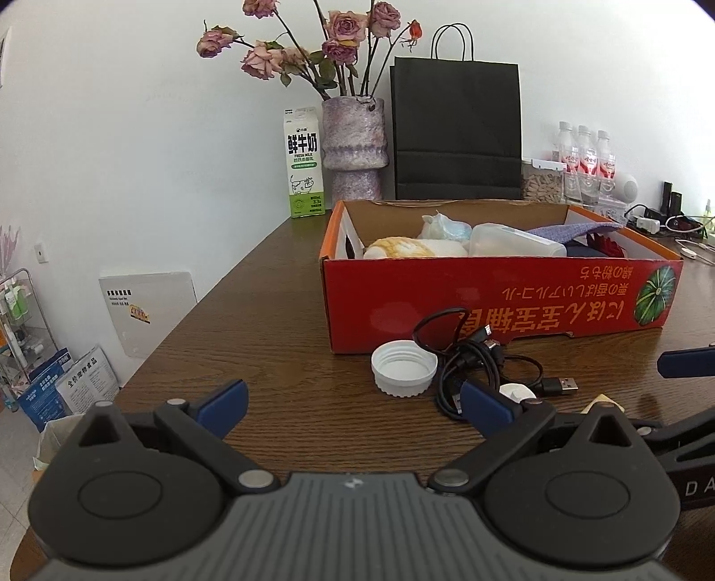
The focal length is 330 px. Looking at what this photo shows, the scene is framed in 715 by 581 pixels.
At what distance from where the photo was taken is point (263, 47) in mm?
438

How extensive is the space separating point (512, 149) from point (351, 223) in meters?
0.414

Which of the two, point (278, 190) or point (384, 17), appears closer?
point (384, 17)

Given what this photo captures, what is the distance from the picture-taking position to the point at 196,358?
24.7 centimetres

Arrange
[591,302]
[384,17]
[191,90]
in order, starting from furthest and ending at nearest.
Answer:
[191,90] > [384,17] > [591,302]

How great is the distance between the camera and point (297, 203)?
0.683 metres

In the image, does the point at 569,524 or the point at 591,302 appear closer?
the point at 569,524

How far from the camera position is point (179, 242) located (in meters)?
0.859

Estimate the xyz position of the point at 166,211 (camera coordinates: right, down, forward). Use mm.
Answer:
(-536, -250, 820)

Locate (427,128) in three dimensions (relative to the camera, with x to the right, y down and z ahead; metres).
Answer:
(0.144, -0.335, 0.588)

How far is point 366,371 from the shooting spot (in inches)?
8.88

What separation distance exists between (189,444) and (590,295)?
26.8cm

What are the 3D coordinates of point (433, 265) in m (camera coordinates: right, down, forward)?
(0.049, -0.021, 0.204)

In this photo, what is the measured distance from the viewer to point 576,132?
61.1cm

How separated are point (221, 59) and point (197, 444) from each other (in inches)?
35.30

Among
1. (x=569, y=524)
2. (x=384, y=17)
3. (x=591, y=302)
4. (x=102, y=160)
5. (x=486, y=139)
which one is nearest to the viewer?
(x=569, y=524)

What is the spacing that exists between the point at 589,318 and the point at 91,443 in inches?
12.14

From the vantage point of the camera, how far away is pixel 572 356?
216 millimetres

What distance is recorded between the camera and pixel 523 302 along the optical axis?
0.215 meters

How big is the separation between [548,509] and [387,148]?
70.2 cm

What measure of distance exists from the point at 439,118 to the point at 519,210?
29.3cm

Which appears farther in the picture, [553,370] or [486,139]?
[486,139]

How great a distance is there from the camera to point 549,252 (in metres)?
0.236
